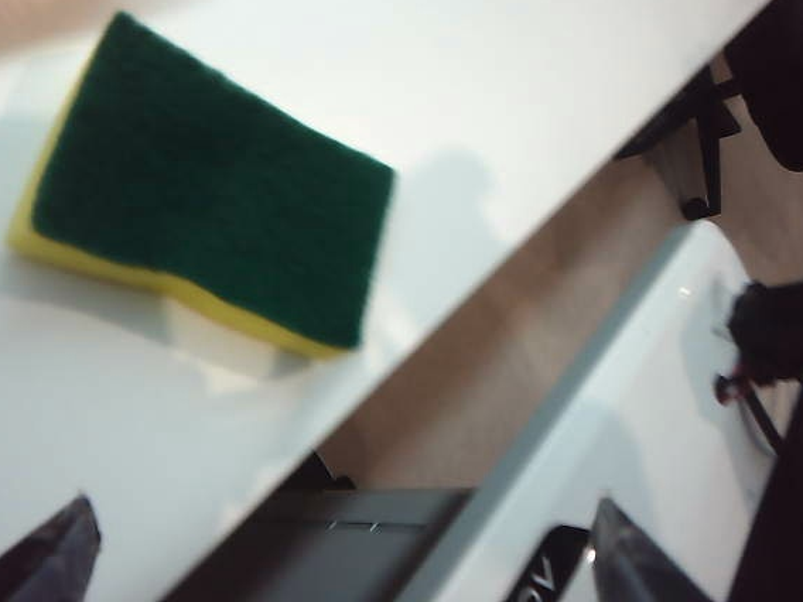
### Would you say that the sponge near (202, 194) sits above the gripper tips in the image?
yes

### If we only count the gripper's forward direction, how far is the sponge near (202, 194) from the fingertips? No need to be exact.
approximately 11 centimeters

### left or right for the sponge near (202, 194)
left

